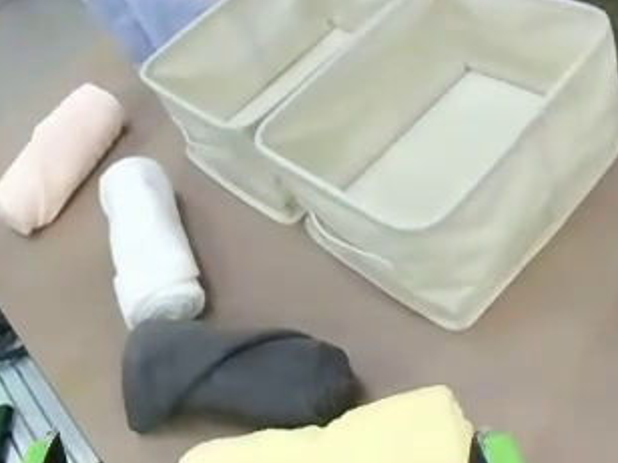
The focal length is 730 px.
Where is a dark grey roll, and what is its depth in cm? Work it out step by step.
Location: (267, 379)
Endpoints: (241, 331), (241, 421)
Apparent span = 421 - 331 = 90 px
Physical span ≈ 7.6 cm
Distance from the camera = focal length · physical span / apparent span = 730 · 7.6 / 90 = 61.6 cm
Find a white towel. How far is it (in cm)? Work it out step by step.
Location: (157, 273)
Endpoints: (111, 250), (183, 232)
Apparent span = √((183 - 111)² + (250 - 232)²) = 74 px
Physical span ≈ 7.6 cm
Distance from the camera = focal length · physical span / apparent span = 730 · 7.6 / 74 = 75.0 cm
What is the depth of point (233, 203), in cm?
81.7
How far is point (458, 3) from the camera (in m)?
0.700
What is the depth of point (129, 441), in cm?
67.8
